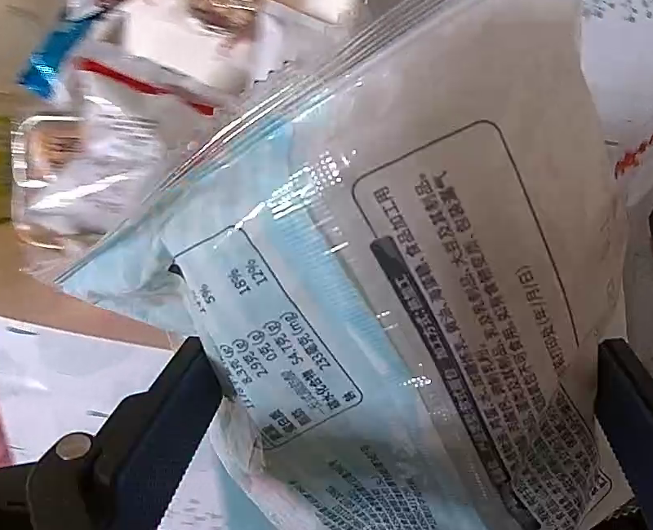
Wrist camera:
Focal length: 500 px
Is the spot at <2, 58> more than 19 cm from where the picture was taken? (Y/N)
Y
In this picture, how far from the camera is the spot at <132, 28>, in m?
0.275
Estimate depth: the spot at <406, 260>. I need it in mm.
75
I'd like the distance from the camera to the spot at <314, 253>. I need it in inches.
3.0
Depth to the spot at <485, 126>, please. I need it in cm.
7.1
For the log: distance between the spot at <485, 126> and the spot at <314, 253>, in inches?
1.3
